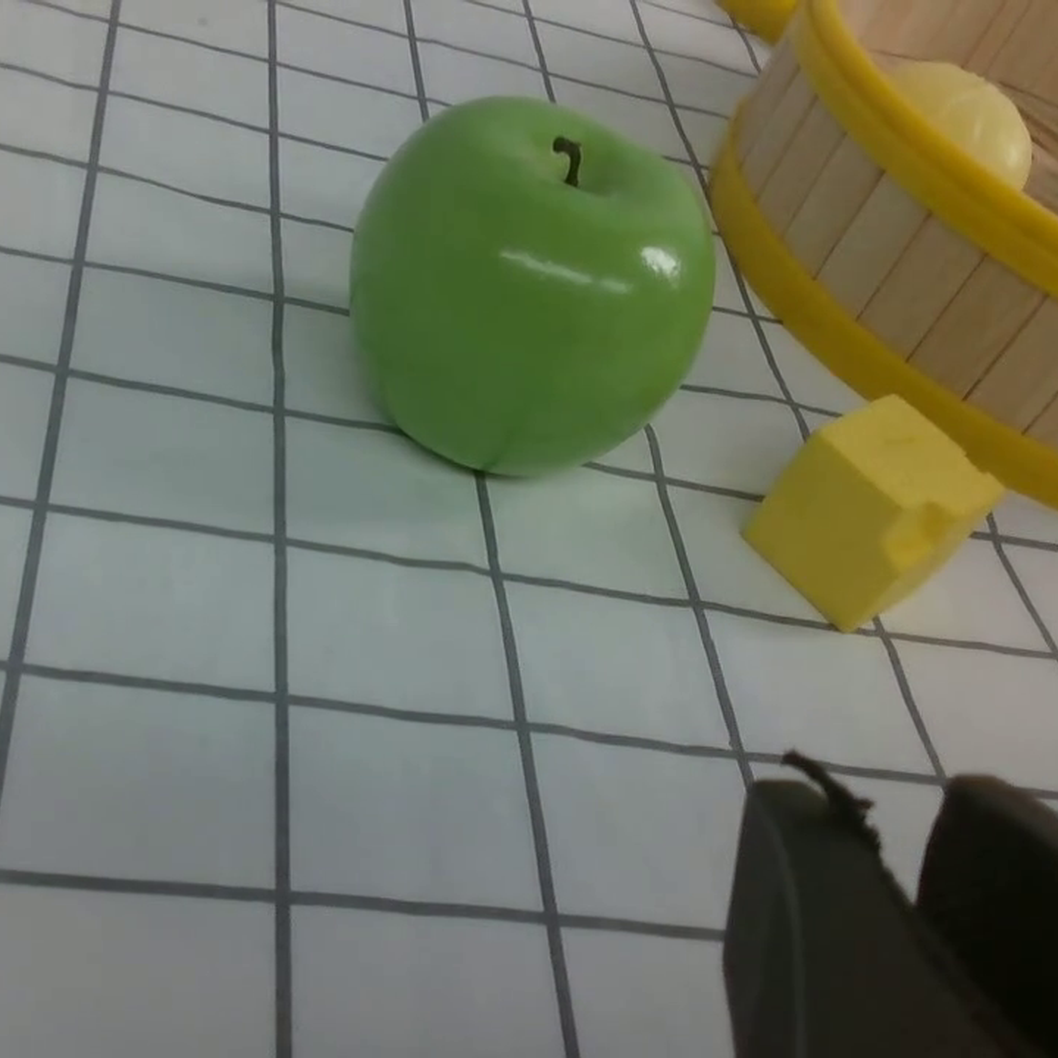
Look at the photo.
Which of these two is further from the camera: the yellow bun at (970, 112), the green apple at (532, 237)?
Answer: The yellow bun.
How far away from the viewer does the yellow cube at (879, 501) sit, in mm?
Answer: 287 mm.
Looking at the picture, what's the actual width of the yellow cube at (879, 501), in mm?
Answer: 48 mm.
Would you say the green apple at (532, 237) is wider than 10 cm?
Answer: No.
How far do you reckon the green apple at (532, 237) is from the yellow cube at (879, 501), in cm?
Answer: 9.6 cm.
